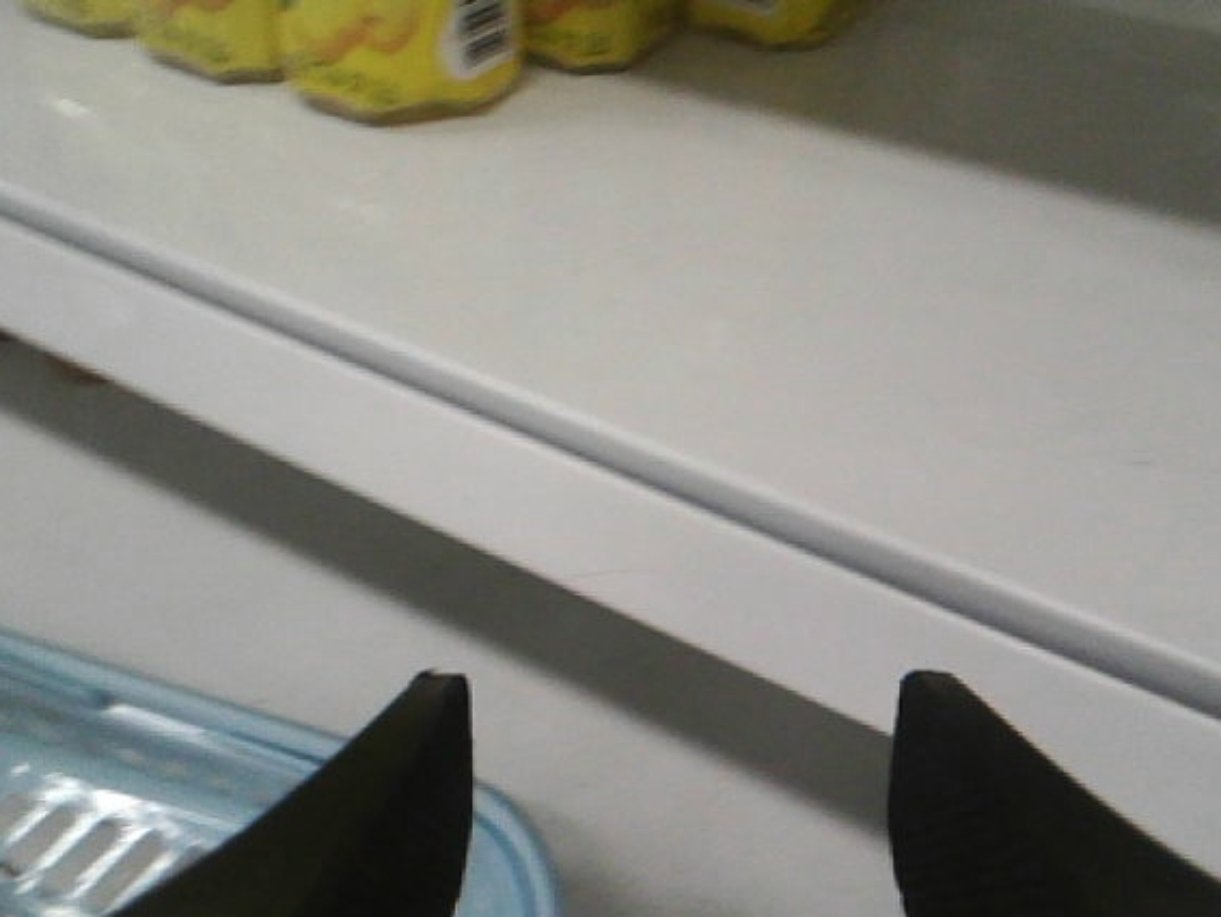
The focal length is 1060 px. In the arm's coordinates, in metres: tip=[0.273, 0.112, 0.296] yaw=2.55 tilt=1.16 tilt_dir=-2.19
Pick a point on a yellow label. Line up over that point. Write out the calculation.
Yellow label: pixel (374, 59)
Where the gripper would land: (659, 904)
Offset right in the image ≈ -0.082 m
Offset up in the image ≈ 0.230 m
Image right, in the arm's axes = (cos(yaw), sin(yaw)) = (cos(2.55), sin(2.55)) = (-0.830, 0.558)
Image up, in the arm's axes = (-sin(yaw), cos(yaw)) = (-0.558, -0.830)
Move = offset right × image right + offset up × image up = -0.082 × (-0.830, 0.558) + 0.230 × (-0.558, -0.830) = (-0.060, -0.237) m
New position = tip + move = (0.273, 0.112) + (-0.060, -0.237) = (0.213, -0.125) m
Distance to move = √((-0.060)² + (-0.237)²) = 0.244 m
Lined up before moving (within 0.02 m)? 0.244 ≥ 0.02, so no
